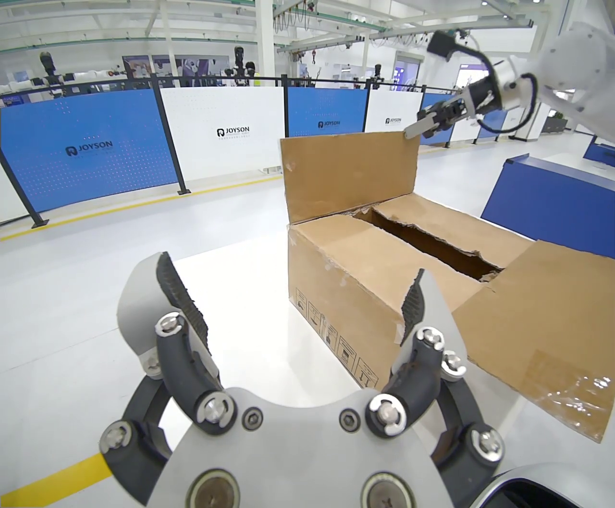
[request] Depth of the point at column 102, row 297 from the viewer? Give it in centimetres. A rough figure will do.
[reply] 133
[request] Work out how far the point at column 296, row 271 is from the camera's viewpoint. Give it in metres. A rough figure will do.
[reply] 0.38
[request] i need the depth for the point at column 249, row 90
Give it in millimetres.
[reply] 2528
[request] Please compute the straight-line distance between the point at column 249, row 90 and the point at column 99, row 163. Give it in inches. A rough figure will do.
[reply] 68
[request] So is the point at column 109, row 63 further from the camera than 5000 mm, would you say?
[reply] Yes
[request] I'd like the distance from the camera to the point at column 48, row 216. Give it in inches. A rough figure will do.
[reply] 84
